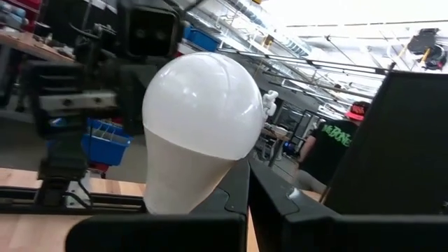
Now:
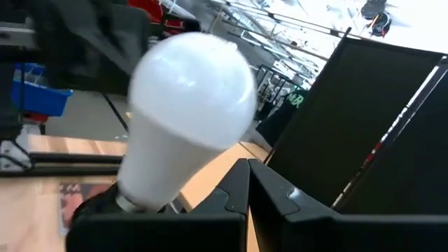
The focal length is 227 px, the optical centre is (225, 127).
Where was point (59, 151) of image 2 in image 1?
[113, 192]
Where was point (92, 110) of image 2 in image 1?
[145, 160]
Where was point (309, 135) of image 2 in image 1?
[363, 178]
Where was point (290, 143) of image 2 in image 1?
[343, 188]
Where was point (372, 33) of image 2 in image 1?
[426, 67]
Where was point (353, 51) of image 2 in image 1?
[402, 83]
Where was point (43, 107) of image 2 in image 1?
[106, 157]
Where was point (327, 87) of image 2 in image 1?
[377, 124]
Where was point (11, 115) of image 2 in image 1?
[79, 158]
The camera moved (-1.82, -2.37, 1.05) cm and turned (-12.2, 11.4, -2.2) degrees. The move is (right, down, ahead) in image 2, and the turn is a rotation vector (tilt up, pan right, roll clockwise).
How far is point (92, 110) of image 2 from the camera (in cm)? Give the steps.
Same point in image 1: (145, 160)
Lens distortion: small
Corrected for the turn = (145, 160) rotated by (12.2, -11.4, 2.2) degrees = (90, 108)
Disparity in x = 90 - 92 = -2 px, too small to triangulate
Estimated depth ≈ 269.8 cm
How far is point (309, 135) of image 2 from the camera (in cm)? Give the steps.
Same point in image 1: (363, 178)
Lens distortion: small
Corrected for the turn = (363, 178) rotated by (12.2, -11.4, 2.2) degrees = (304, 130)
Disparity in x = 304 - 309 = -5 px, too small to triangulate
Estimated depth ≈ 129.5 cm
